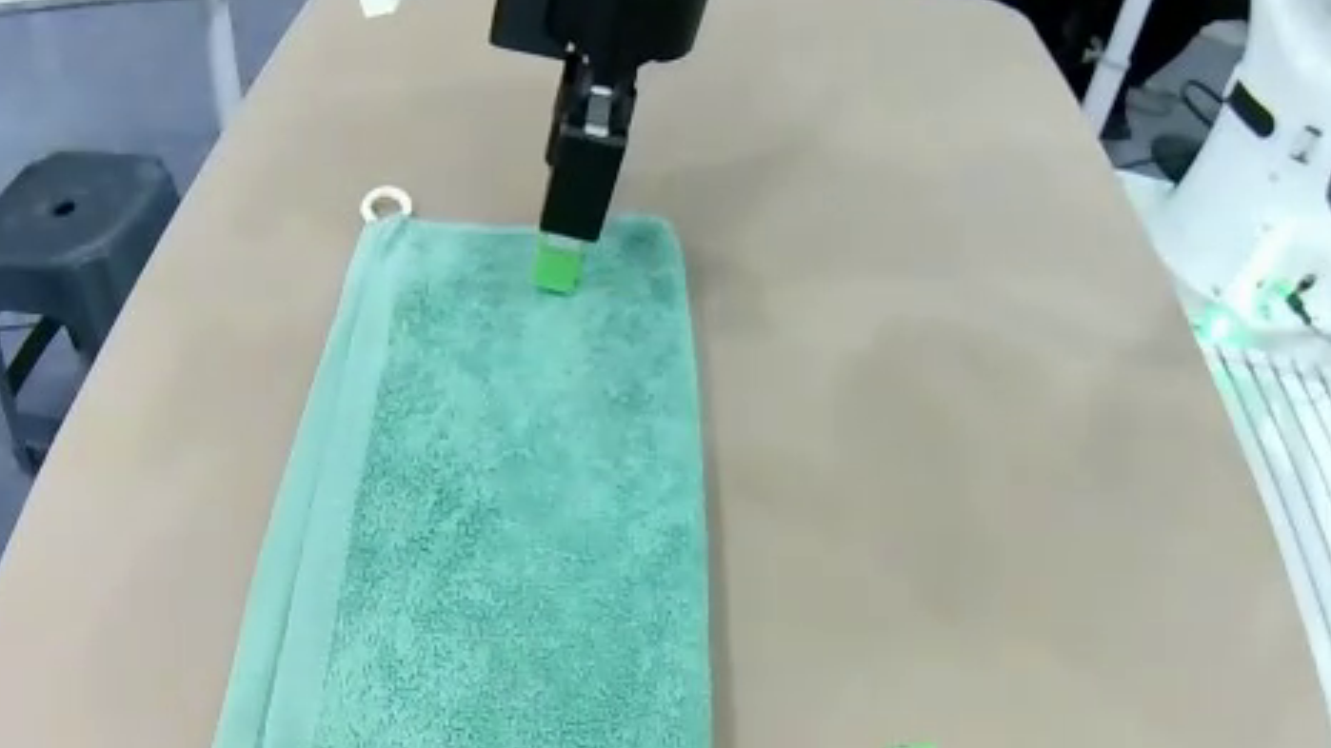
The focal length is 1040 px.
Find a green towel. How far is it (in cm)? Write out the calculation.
Position in the image: (475, 626)
Endpoints: (264, 544), (706, 570)
Apparent size = √((706 − 264)² + (570 − 544)²) = 443 px
Actual size ≈ 18.0 cm
Distance from the camera = focal length × actual size ÷ apparent size = 1040 × 18.0 ÷ 443 = 42.3 cm
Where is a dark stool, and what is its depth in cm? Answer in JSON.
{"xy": [58, 249], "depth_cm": 120.6}
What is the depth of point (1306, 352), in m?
0.755
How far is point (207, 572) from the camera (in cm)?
39.9
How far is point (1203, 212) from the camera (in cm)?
74.6
